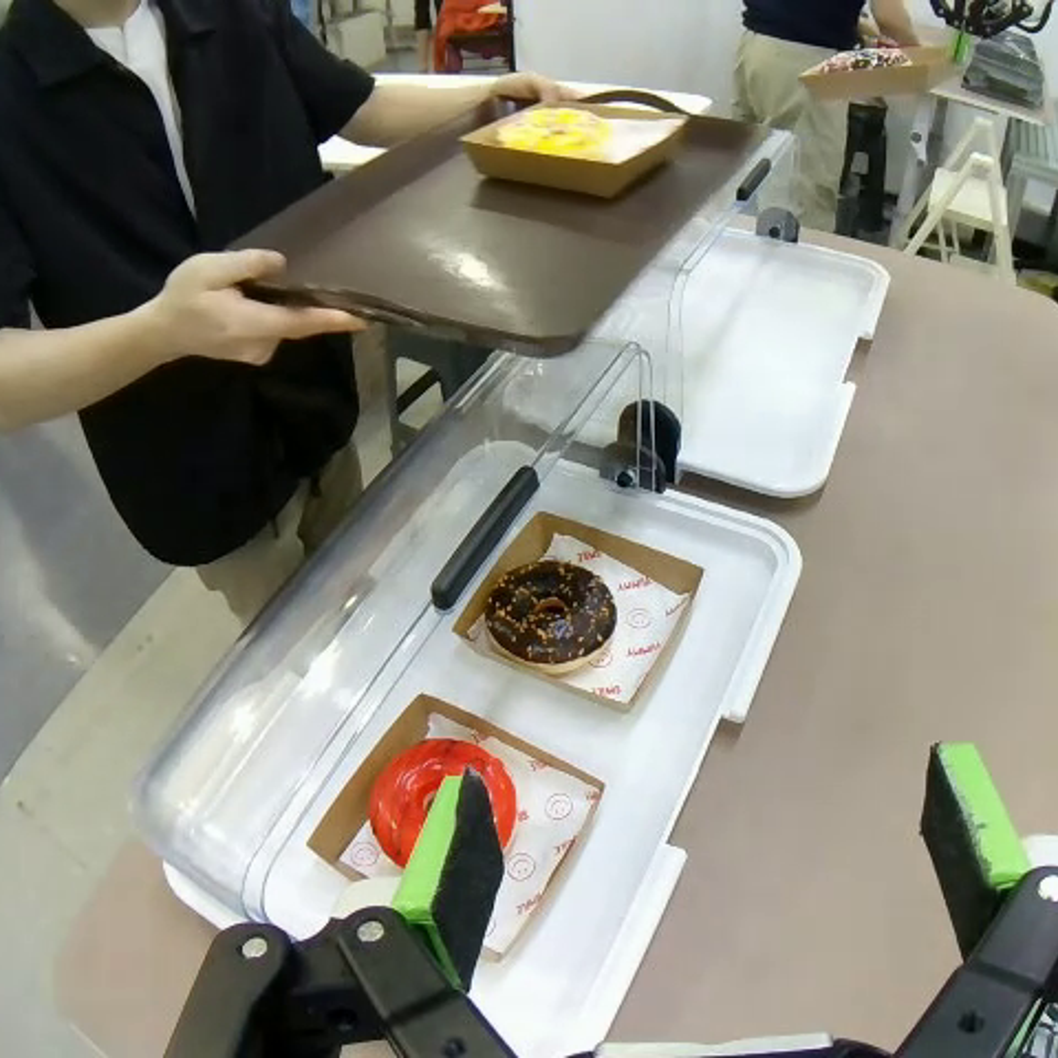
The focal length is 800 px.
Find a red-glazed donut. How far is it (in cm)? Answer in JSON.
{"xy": [402, 799], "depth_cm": 45.9}
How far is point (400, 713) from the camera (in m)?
0.51
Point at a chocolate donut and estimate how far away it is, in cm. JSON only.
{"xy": [554, 618], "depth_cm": 55.9}
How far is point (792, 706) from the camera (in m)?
0.55
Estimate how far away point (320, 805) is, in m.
0.47
